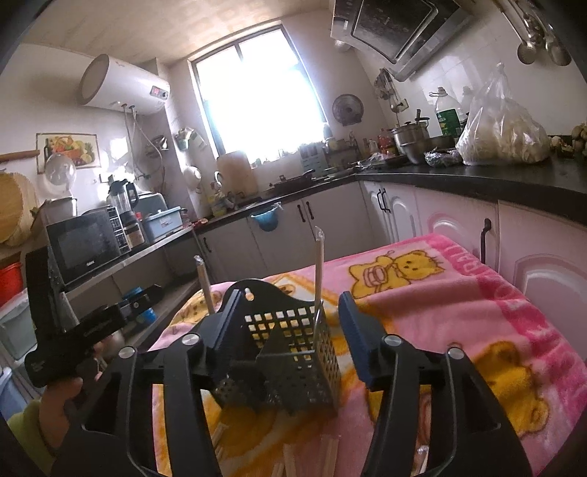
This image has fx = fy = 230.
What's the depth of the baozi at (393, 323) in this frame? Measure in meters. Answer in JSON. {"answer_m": null}
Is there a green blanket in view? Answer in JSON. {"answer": false}
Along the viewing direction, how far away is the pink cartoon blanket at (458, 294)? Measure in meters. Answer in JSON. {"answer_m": 0.29}
